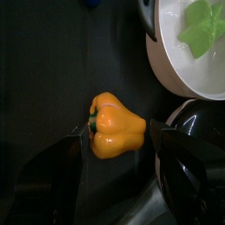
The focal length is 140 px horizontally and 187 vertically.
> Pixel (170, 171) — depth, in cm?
11.1 centimetres.
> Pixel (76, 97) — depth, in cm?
18.0 centimetres.
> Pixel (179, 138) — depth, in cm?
10.0 centimetres.
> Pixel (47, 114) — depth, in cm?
17.6 centimetres.
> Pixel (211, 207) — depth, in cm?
6.9 centimetres.
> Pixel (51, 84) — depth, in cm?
17.8 centimetres.
